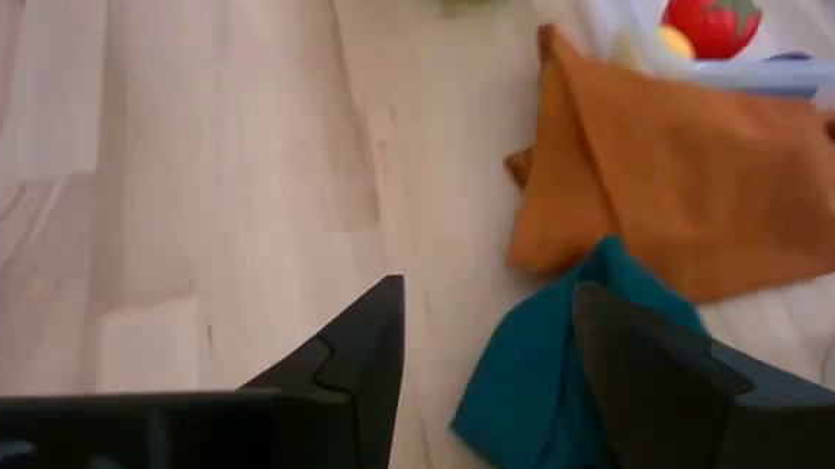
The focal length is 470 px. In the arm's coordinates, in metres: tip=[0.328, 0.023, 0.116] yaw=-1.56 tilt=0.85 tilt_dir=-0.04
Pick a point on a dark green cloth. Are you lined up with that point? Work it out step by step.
Dark green cloth: pixel (539, 376)
Going straight down, the gripper lands at: (447, 384)
Offset right in the image ≈ 0.036 m
Offset up in the image ≈ -0.001 m
Image right, in the arm's axes = (cos(yaw), sin(yaw)) = (cos(-1.56), sin(-1.56)) = (0.011, -1.000)
Image up, in the arm's axes = (-sin(yaw), cos(yaw)) = (1.000, 0.011)
Move = offset right × image right + offset up × image up = 0.036 × (0.011, -1.000) + (-0.001) × (1.000, 0.011) = (-0.001, -0.036) m
Target = tip + move = (0.328, 0.023) + (-0.001, -0.036) = (0.327, -0.013) m
Length of the move = √((-0.001)² + (-0.036)²) = 0.036 m
Lined up (within 0.02 m)? 0.036 ≥ 0.02, so no
